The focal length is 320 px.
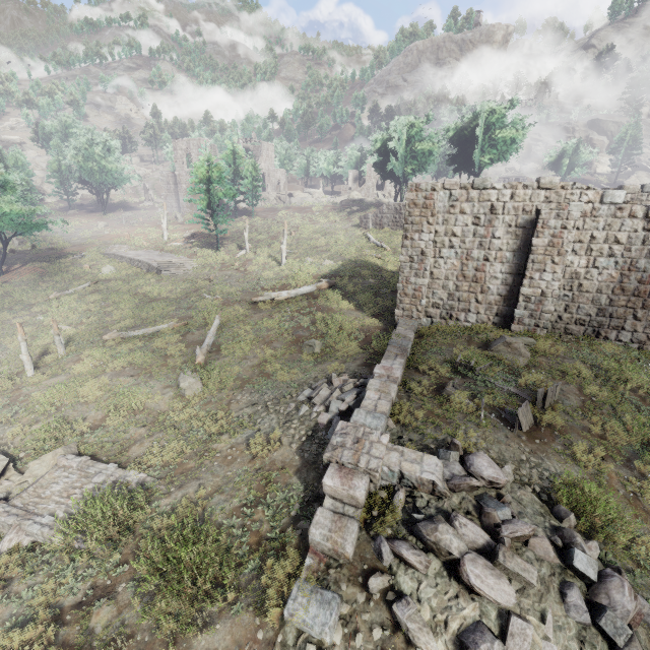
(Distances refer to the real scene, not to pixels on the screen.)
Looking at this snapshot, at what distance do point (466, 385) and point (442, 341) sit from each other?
11.0 ft

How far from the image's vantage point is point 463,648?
4965 millimetres

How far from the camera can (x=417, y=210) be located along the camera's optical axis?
1385 cm

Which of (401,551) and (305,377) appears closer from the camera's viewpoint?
(401,551)

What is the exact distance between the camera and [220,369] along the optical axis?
517 inches

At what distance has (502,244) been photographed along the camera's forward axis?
13477mm

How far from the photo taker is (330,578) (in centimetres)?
587

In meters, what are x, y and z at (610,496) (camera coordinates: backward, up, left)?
(-7.57, -3.99, -6.66)

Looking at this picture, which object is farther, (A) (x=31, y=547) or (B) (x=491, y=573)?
(A) (x=31, y=547)

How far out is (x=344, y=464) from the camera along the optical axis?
714 centimetres

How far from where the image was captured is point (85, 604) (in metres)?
5.96

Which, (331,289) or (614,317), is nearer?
(614,317)

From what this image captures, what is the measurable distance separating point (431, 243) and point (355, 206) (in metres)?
34.5

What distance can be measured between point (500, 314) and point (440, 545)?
1135cm

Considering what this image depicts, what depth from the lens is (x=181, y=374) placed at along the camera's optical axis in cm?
1284

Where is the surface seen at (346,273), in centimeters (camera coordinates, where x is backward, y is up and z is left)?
(-2247, 355, -151)

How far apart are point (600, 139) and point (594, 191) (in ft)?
306

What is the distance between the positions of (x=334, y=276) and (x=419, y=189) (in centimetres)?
990

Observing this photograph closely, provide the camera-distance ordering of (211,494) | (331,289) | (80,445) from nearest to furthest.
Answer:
(211,494) < (80,445) < (331,289)

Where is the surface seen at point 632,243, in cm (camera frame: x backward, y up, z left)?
(-1200, 302, -1134)

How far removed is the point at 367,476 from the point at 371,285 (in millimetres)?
15521

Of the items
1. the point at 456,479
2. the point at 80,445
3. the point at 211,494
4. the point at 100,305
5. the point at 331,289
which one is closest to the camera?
the point at 456,479

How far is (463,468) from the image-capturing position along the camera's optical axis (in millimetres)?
7348
